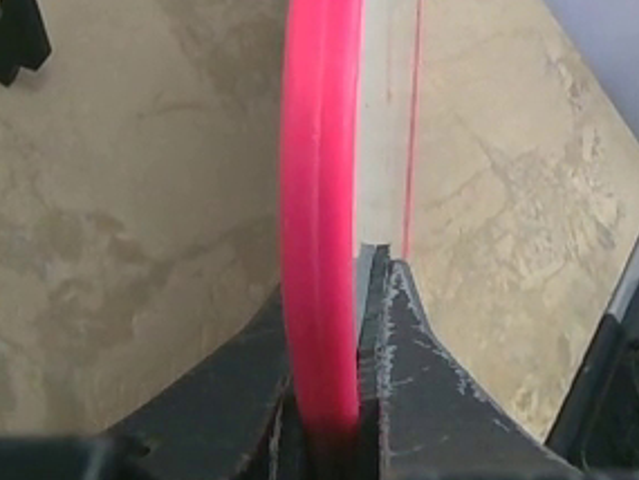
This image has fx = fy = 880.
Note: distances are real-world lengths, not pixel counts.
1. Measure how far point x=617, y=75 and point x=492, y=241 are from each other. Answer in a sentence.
The segment joining point x=617, y=75 and point x=492, y=241 has a length of 0.322 m.
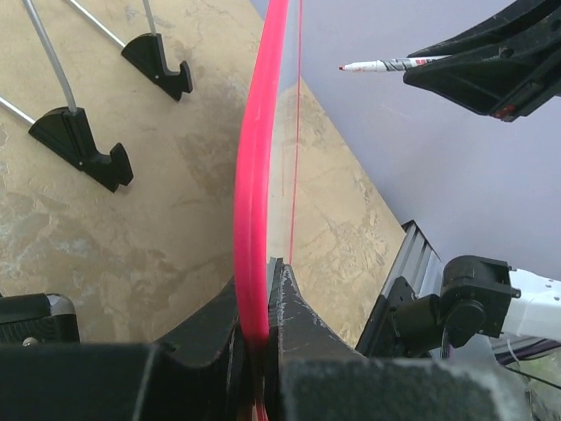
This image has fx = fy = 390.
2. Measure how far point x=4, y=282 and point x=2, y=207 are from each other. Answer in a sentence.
The segment joining point x=4, y=282 and point x=2, y=207 has a length of 0.049 m.
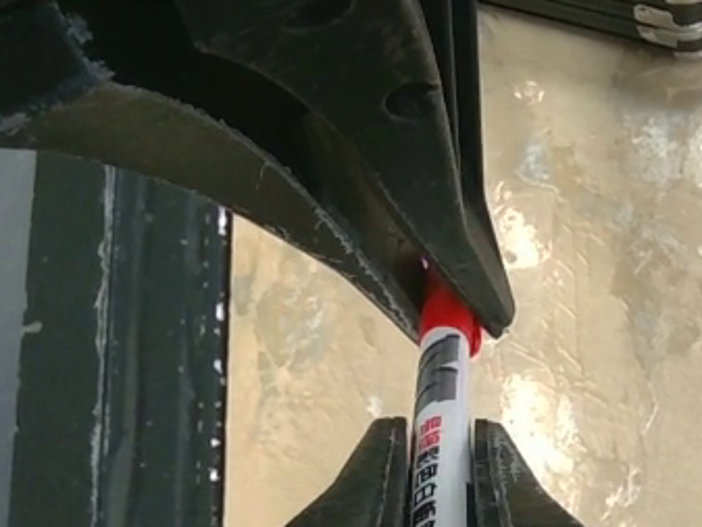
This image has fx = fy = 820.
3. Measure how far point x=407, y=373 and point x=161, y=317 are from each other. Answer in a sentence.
The segment joining point x=407, y=373 and point x=161, y=317 has a length of 0.123 m.
